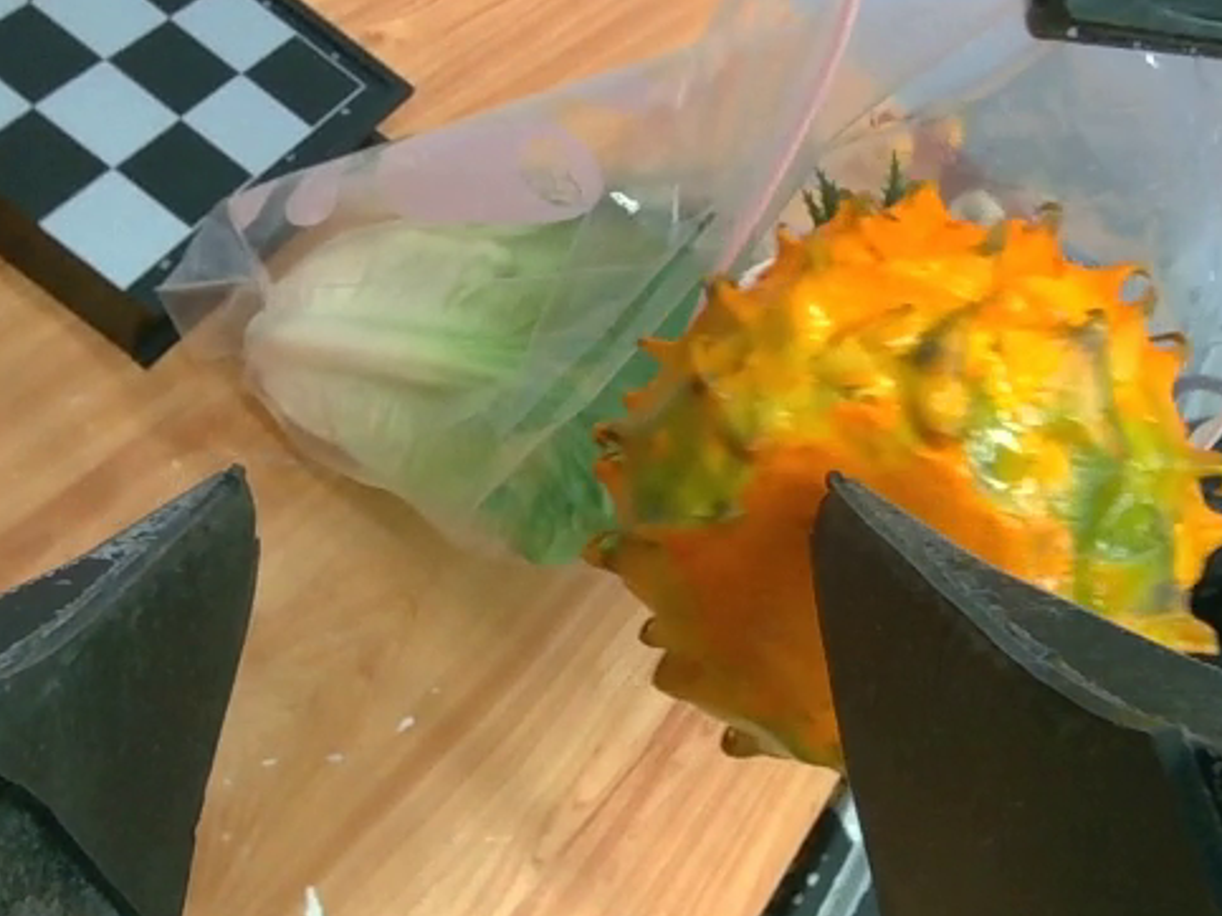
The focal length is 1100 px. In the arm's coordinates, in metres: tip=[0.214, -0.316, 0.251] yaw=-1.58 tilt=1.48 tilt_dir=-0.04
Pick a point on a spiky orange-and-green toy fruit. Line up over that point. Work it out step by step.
Spiky orange-and-green toy fruit: at (939, 363)
Where the gripper would land: (253, 829)
Gap right in the picture ≈ 0.048 m
Gap up in the picture ≈ 0.016 m
Picture right, in the arm's axes = (cos(yaw), sin(yaw)) = (cos(-1.58), sin(-1.58)) = (-0.009, -1.000)
Picture up, in the arm's axes = (-sin(yaw), cos(yaw)) = (1.000, -0.009)
Move = gap right * picture right + gap up * picture up = 0.048 * (-0.009, -1.000) + 0.016 * (1.000, -0.009) = (0.016, -0.048) m
New position = tip + move = (0.214, -0.316) + (0.016, -0.048) = (0.230, -0.364) m
Distance to move = sqrt(0.016^2 + (-0.048)^2) = 0.051 m
Lined up to begin with (within 0.02 m)? 0.051 >= 0.02, so no
